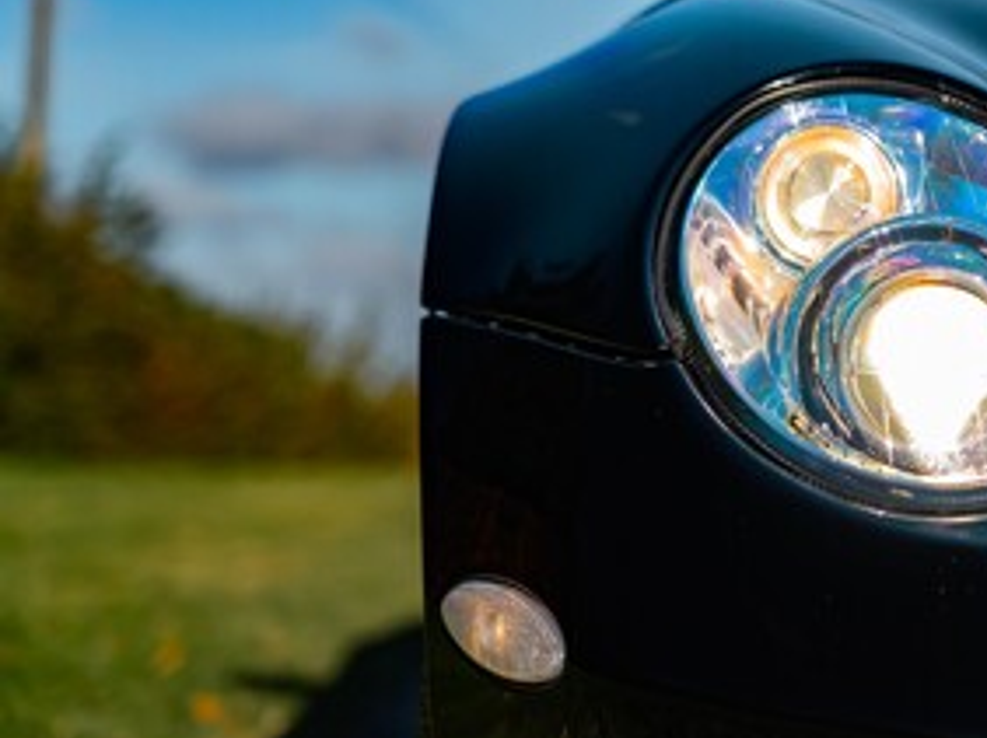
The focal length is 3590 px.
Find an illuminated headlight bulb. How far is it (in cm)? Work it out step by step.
Position in the image: (936, 372)
Endpoints: (904, 278), (964, 463)
Apparent span = sqrt((964 - 904)^2 + (463 - 278)^2) = 194 px
Physical span: about 10.2 cm
Depth = focal length * physical span / apparent span = 3590 * 10.2 / 194 = 188.8 cm
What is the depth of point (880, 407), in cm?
188.1
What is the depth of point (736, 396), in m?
1.881
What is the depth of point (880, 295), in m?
1.902
